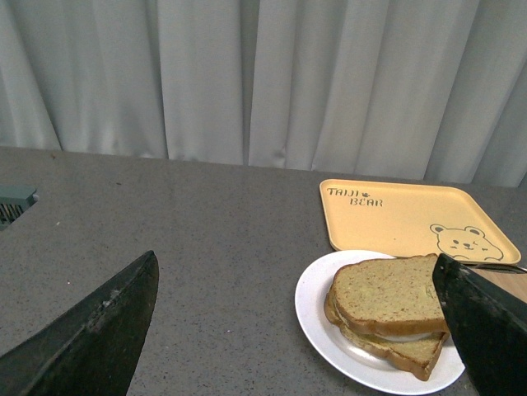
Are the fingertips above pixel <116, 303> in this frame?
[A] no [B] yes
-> B
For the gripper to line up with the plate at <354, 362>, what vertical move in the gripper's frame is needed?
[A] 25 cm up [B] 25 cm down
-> B
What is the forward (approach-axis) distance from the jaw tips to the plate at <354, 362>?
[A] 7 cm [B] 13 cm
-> B
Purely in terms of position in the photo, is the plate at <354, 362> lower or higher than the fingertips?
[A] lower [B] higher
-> A
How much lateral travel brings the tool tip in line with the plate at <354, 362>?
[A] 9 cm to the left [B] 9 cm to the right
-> B
